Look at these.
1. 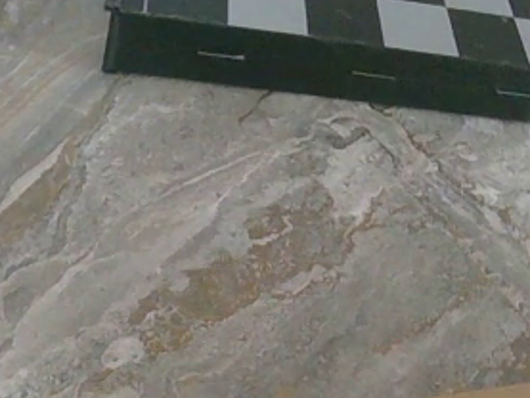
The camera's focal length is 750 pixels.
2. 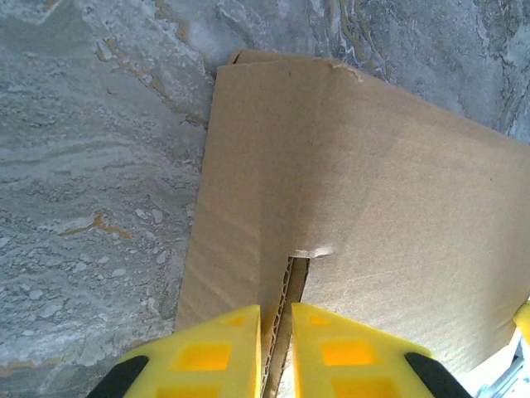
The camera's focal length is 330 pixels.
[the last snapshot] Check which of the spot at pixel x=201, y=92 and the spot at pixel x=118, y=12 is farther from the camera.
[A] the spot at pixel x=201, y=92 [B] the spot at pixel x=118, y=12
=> [A] the spot at pixel x=201, y=92
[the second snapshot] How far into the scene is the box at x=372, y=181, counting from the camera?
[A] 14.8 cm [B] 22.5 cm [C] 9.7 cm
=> [C] 9.7 cm
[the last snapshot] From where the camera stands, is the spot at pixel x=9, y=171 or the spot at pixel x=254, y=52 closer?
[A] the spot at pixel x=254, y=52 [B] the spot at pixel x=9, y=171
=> [B] the spot at pixel x=9, y=171
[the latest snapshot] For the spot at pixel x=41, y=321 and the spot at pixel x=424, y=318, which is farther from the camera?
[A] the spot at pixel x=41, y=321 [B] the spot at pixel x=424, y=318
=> [B] the spot at pixel x=424, y=318
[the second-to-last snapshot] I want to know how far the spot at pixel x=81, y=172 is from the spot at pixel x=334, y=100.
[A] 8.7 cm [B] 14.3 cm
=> [B] 14.3 cm
